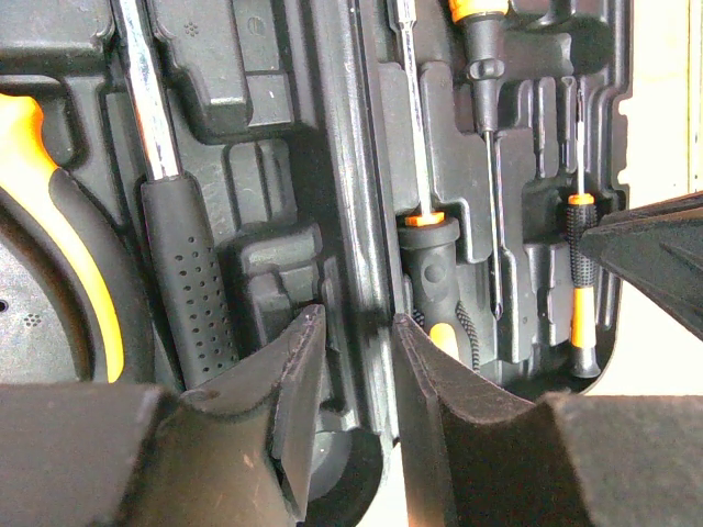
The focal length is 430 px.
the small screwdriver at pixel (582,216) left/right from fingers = Right 10.8 centimetres
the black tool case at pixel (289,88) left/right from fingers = Left 2.1 centimetres
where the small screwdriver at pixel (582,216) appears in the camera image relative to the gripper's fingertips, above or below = Above
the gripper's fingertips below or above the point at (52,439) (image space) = Above
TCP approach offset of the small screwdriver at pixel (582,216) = 7.2 centimetres
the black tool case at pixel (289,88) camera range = 13.0 centimetres
